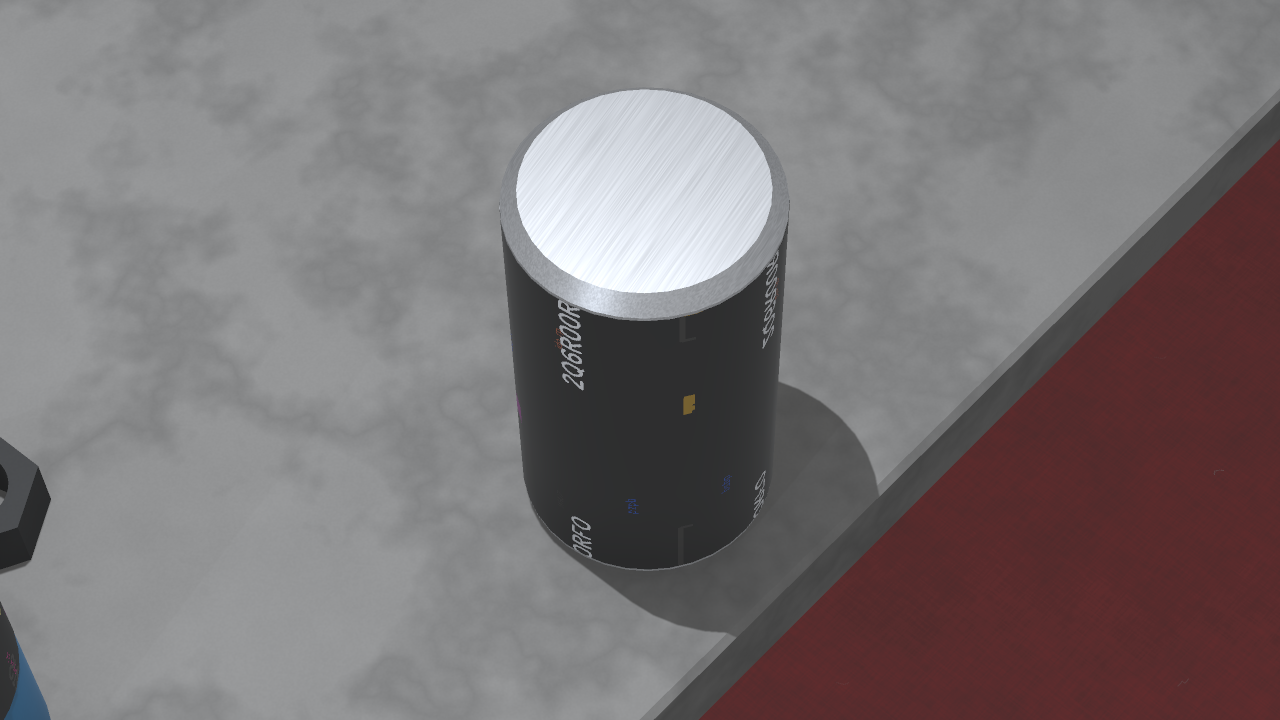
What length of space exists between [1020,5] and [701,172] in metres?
0.223

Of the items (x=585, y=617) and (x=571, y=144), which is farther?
(x=585, y=617)

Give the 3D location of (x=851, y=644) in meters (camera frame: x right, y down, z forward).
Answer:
(0.132, 0.178, 1.607)

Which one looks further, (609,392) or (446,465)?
(446,465)

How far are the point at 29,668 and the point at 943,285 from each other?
0.877ft

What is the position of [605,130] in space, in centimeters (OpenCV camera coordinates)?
(-0.8, -5.3, 59.1)

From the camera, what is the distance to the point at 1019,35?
0.766 meters

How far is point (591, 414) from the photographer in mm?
604

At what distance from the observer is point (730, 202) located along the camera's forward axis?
0.579 m

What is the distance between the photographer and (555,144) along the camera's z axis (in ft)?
1.933

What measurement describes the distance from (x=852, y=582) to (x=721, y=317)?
107.3 centimetres

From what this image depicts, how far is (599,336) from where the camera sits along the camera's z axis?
22.65 inches

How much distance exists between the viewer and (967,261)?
28.35 inches

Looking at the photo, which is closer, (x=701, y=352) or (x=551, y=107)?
(x=701, y=352)

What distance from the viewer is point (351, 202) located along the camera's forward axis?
0.734 meters

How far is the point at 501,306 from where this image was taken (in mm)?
713

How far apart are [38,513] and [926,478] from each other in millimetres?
237

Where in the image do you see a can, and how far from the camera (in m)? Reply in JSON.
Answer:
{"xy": [646, 322], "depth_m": 0.568}
